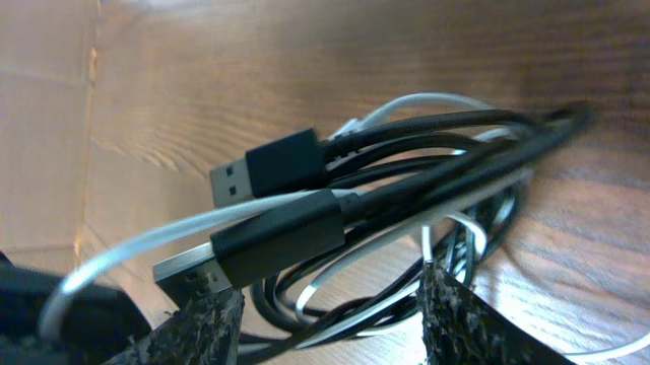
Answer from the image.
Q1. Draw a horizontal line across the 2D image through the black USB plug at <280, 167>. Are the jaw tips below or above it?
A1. below

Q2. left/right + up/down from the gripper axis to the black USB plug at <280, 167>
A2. left: 1.1 centimeters; up: 3.6 centimeters

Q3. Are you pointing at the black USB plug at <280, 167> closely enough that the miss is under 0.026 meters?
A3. nope

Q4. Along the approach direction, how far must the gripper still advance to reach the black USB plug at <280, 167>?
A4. 1.3 centimeters

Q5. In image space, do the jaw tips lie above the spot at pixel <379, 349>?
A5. yep

